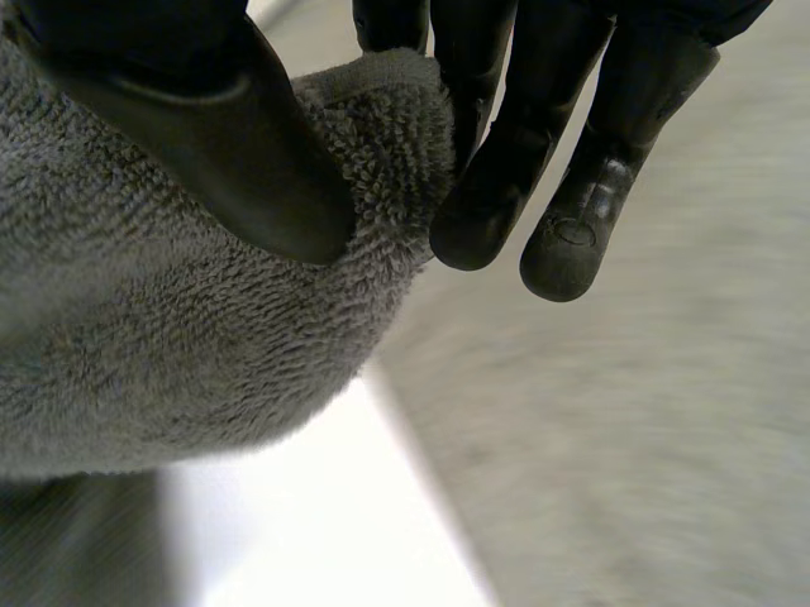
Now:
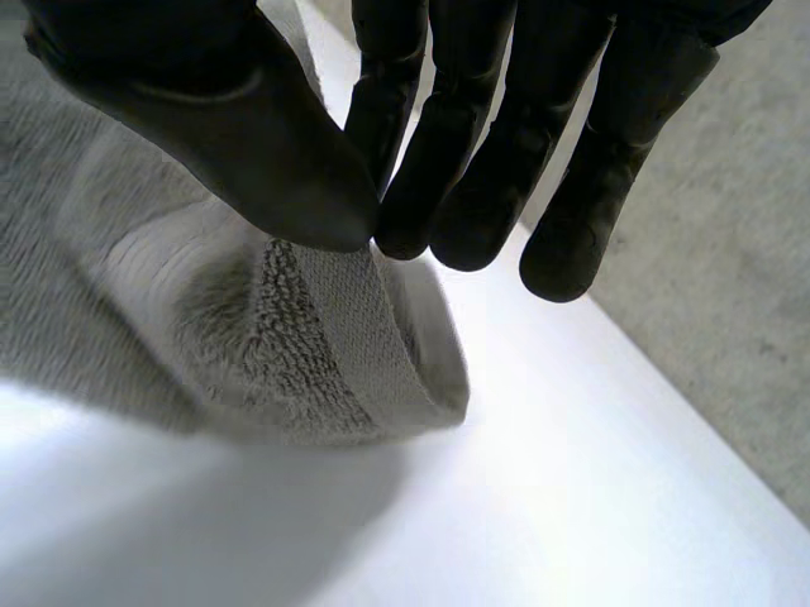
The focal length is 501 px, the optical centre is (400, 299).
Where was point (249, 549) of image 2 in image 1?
out of view
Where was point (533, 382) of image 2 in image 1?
out of view
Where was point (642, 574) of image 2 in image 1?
out of view
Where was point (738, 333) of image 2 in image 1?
[575, 581]
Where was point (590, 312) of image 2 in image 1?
[438, 529]
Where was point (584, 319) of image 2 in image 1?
[430, 541]
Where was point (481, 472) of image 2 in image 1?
out of view
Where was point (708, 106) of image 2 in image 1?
[579, 351]
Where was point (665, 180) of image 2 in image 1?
[532, 407]
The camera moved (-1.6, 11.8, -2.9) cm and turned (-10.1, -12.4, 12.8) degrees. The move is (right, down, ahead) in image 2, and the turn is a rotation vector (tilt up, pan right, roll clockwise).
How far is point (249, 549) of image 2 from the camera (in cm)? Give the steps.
In image 1: out of view, so can't triangulate
Depth ≈ 17.4 cm
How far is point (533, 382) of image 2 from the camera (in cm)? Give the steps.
In image 1: out of view, so can't triangulate
Depth ≈ 39.1 cm
